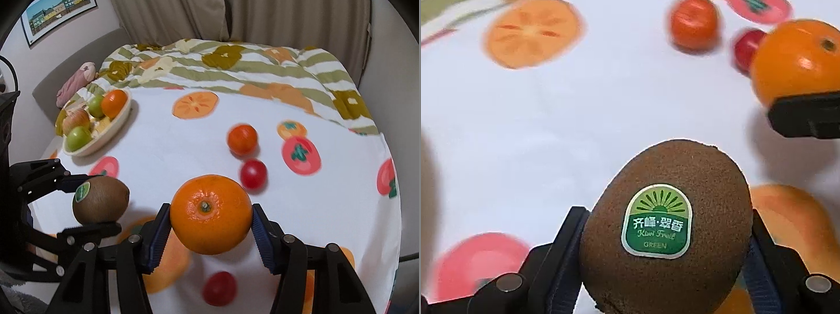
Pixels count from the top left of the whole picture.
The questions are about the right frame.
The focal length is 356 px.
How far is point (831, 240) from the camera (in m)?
0.180
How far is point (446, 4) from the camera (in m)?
0.570
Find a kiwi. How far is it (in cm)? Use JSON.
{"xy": [665, 236], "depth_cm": 8.6}
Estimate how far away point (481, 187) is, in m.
0.192
